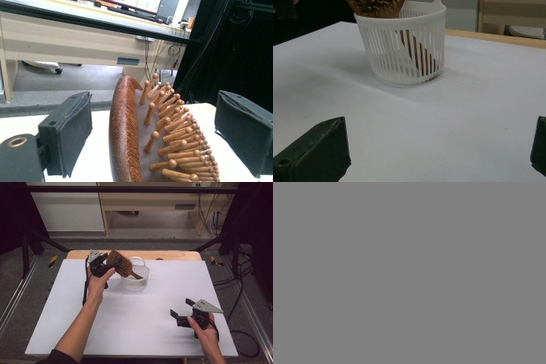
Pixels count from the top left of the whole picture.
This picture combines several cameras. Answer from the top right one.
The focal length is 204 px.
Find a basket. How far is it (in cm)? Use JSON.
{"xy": [405, 51], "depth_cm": 26.6}
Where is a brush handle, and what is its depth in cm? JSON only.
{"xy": [418, 52], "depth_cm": 27.0}
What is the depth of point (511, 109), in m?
0.243
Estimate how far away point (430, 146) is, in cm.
21.0
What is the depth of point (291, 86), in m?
0.343
